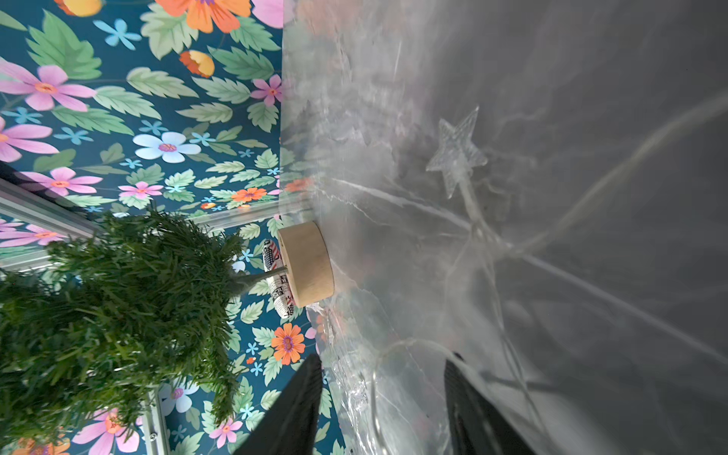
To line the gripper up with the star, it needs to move 34 mm to the right.
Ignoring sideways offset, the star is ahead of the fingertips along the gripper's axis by 45 mm.
